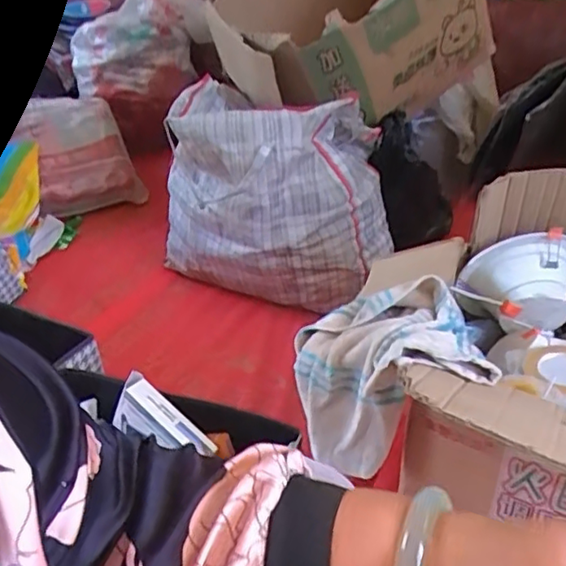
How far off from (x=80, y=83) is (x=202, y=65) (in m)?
0.56

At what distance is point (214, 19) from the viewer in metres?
1.57

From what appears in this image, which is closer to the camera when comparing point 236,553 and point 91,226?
point 236,553

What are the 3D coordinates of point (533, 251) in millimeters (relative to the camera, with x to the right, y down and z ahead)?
(345, -43, 822)

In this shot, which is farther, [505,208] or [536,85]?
[536,85]

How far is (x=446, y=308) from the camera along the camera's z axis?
2.347ft

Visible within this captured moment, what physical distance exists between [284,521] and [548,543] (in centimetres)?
14.2

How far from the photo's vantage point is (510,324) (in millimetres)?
856

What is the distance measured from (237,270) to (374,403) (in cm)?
73.3

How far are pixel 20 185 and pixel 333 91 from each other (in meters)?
1.01

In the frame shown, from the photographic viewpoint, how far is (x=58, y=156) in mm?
1901

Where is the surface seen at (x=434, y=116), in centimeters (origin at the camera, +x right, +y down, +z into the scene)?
(44.6, -48.9, 175.8)

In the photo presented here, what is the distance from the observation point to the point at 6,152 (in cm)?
192.4

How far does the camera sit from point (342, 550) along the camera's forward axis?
298 millimetres

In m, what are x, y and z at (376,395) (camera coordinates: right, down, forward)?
(0.108, 0.130, 0.688)

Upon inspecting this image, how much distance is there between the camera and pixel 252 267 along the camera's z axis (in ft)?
4.37

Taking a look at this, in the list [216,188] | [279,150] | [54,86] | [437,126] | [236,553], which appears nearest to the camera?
[236,553]

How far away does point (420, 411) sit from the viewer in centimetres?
71.4

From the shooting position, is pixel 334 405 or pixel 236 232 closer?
pixel 334 405

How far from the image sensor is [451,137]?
179.5cm

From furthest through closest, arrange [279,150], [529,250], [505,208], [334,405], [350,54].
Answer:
[350,54], [279,150], [505,208], [529,250], [334,405]

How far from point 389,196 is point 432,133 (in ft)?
1.13

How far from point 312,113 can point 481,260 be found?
0.53 meters
